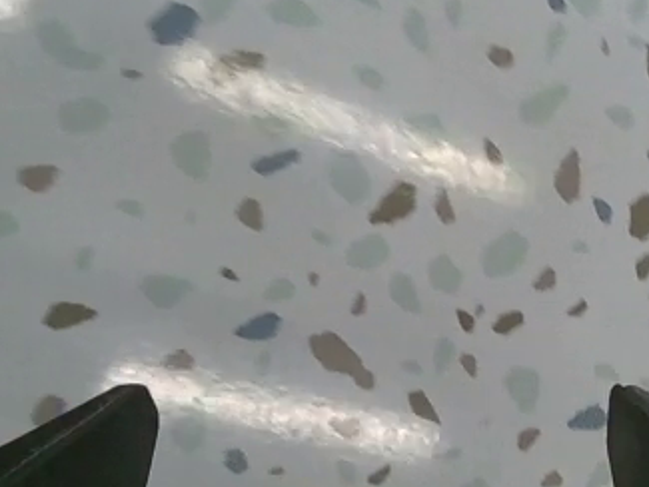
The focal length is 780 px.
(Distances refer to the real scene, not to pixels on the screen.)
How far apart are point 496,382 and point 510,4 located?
0.145 m

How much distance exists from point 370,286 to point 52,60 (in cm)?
12.7

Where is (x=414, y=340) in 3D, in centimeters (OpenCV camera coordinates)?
(3.4, 3.7, 29.3)

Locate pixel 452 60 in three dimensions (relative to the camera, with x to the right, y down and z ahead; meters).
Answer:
(0.047, -0.066, 0.283)

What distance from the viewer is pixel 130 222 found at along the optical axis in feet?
0.858

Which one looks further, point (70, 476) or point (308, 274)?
point (308, 274)

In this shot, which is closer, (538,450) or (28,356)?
(28,356)

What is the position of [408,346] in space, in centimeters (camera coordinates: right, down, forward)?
(3.2, 3.9, 29.2)

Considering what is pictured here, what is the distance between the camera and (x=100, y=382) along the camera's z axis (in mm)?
265

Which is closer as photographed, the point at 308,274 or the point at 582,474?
the point at 308,274

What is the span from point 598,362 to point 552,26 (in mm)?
138

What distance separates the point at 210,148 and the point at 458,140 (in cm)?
9.0

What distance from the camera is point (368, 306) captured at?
0.939ft

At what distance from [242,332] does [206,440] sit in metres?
0.040

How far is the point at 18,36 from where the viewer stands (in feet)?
0.809

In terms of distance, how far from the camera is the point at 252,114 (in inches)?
10.52

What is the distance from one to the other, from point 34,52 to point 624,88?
214 mm

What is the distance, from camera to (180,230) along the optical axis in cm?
26.6

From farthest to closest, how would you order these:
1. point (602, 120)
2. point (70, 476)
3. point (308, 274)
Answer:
1. point (602, 120)
2. point (308, 274)
3. point (70, 476)

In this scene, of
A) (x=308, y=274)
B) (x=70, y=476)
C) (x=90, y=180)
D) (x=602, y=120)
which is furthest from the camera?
(x=602, y=120)

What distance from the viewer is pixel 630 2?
0.299 metres

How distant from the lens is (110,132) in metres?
0.256

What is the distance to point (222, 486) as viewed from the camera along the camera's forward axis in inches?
11.04
